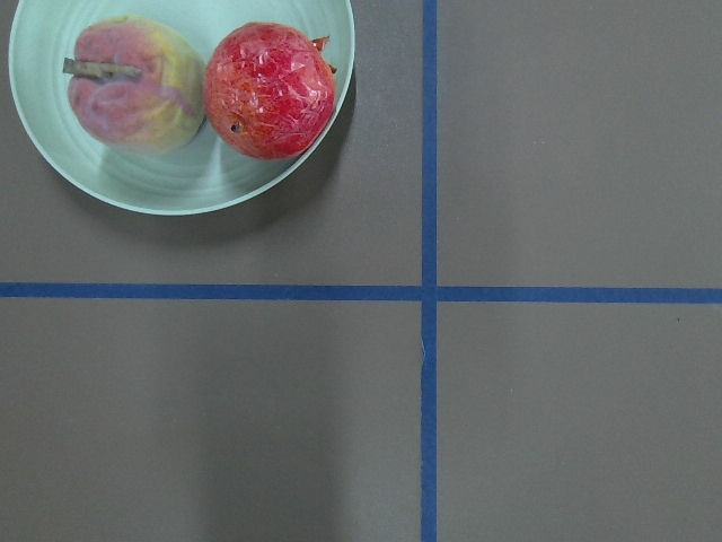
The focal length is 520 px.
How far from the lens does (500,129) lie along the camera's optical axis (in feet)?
1.17

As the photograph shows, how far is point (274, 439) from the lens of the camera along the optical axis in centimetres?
34.4

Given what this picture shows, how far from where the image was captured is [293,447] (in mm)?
344

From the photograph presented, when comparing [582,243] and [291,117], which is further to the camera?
[582,243]

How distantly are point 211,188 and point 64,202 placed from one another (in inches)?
4.22

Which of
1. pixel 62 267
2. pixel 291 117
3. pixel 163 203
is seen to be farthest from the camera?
pixel 62 267

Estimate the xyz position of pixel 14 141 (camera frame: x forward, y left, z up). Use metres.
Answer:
(0.363, 0.243, 0.089)

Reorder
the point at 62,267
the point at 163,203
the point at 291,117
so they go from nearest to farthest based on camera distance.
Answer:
1. the point at 291,117
2. the point at 163,203
3. the point at 62,267

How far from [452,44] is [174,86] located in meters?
0.19

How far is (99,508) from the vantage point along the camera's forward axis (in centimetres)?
34.3

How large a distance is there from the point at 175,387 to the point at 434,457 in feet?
0.58

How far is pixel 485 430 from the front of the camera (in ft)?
1.12

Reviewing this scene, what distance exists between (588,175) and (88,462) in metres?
0.39

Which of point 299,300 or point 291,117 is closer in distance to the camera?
point 291,117

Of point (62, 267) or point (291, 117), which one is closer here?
point (291, 117)

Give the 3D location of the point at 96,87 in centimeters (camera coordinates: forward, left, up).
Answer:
(28.4, 14.5, 9.9)

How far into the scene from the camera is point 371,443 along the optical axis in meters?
0.34

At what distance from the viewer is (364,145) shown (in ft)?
1.18

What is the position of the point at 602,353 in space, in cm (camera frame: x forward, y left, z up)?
(34.5, -16.0, -5.6)

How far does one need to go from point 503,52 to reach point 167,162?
24.2cm

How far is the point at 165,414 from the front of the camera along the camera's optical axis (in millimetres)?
347

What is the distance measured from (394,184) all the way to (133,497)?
27.1cm

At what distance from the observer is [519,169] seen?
0.35 meters
